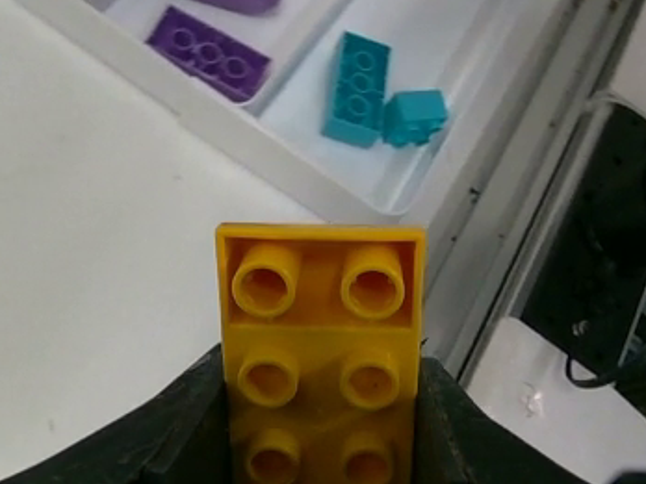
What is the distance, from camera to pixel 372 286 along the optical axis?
0.380 ft

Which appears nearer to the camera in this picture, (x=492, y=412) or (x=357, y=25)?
(x=492, y=412)

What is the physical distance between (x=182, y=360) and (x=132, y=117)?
139mm

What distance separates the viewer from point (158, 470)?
0.085 metres

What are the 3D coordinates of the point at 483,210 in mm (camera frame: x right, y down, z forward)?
(108, -21, 489)

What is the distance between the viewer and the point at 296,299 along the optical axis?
0.115 m

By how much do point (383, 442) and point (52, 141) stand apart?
321 millimetres

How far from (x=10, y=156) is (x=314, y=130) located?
0.552 feet

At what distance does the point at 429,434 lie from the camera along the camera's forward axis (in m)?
0.104

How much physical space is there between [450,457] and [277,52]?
0.391 metres

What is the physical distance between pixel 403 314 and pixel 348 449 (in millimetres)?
25

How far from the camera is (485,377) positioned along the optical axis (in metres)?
0.417

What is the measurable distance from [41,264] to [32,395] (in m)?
0.066

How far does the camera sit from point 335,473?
12.3cm

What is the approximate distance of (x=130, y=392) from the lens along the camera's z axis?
359mm

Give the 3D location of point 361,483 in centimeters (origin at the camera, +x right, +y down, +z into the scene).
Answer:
(0.6, 4.1, 12.1)

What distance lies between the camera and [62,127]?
0.396 meters

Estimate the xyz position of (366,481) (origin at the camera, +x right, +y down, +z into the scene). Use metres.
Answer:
(0.007, 0.041, 0.121)

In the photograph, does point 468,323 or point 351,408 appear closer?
point 351,408

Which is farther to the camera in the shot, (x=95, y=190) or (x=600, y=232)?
(x=600, y=232)

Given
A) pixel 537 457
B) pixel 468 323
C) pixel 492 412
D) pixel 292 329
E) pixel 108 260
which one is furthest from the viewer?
pixel 468 323

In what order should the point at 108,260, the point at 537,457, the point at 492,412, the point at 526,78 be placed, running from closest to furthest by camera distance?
the point at 537,457 → the point at 108,260 → the point at 492,412 → the point at 526,78

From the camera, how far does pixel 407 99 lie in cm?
43.4
